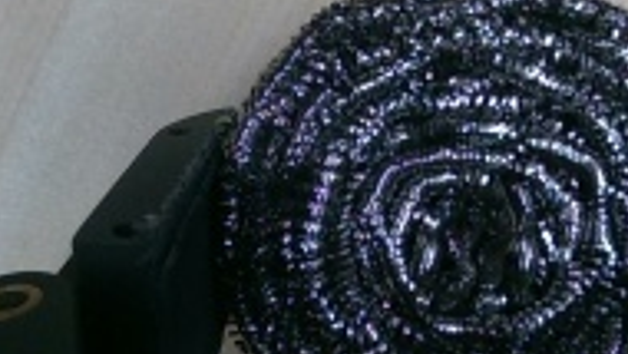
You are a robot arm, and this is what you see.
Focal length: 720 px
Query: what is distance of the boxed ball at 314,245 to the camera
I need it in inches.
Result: There isn't a boxed ball in this view.
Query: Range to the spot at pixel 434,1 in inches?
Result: roughly 3.0 inches
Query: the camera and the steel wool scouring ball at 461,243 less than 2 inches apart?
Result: no
